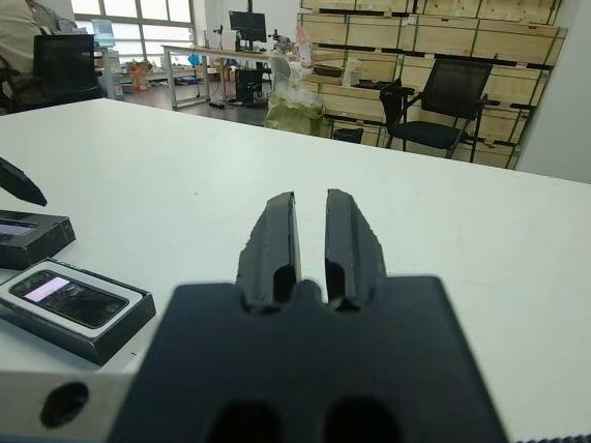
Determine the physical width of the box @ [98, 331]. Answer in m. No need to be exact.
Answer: 0.05 m
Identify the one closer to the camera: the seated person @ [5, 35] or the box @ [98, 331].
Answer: the box
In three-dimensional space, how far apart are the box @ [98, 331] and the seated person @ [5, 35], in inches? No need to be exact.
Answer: 102 in
